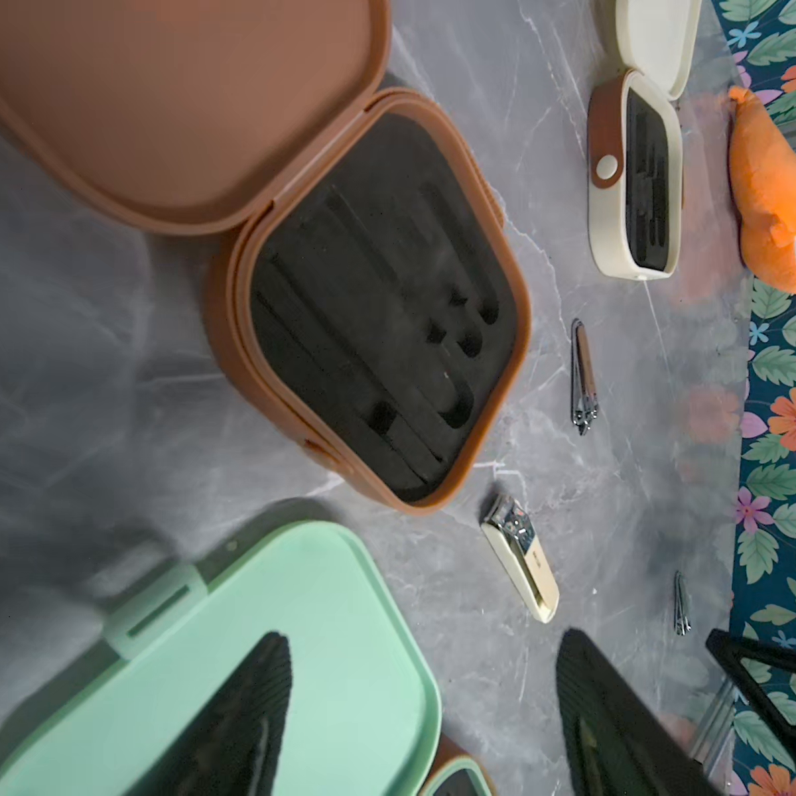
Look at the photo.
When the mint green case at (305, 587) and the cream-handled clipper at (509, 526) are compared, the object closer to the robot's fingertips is the mint green case.
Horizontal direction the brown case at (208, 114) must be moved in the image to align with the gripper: right.
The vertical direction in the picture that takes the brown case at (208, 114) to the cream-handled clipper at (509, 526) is down.
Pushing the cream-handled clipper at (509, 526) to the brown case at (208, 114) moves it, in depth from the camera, closer
